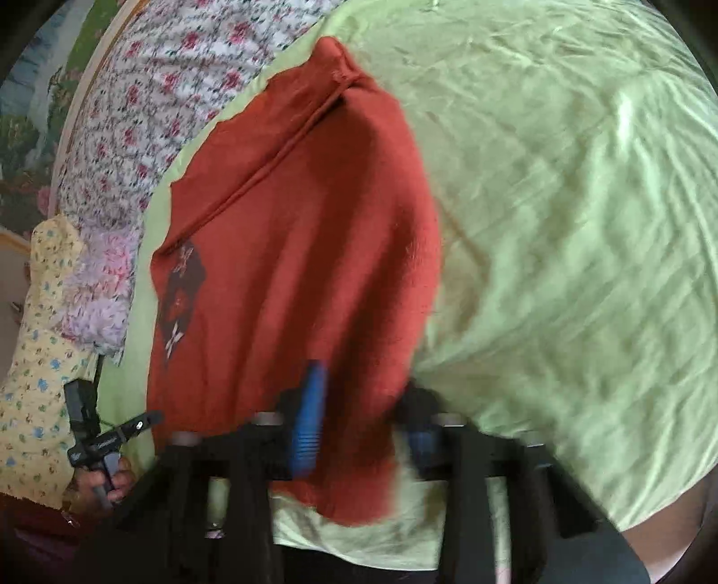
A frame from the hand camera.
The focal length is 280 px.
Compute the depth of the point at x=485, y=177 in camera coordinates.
0.122 m
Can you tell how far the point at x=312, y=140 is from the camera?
0.230 m
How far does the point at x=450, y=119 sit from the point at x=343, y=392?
0.174 m
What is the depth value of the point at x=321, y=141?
0.219 m
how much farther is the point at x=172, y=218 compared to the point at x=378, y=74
0.185 m
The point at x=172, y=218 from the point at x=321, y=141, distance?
0.351 m
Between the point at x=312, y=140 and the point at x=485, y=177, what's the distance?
0.174 m
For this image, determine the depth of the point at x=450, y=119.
0.147 m
